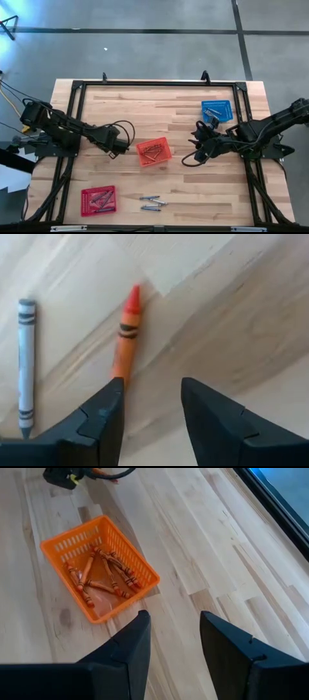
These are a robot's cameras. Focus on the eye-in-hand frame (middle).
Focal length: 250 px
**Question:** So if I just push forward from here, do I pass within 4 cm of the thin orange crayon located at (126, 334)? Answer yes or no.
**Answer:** Yes

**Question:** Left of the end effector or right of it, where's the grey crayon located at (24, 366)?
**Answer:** Looks like left.

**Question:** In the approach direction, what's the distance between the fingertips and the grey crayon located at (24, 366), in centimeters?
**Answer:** It's 3.6 cm.

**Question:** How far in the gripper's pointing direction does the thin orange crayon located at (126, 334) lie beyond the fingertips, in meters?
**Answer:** Looks like 0.017 m.

